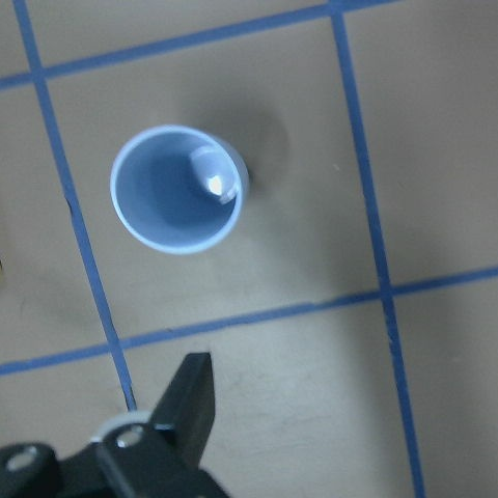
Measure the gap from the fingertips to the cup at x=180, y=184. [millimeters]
The cup at x=180, y=184 is 281 millimeters away.
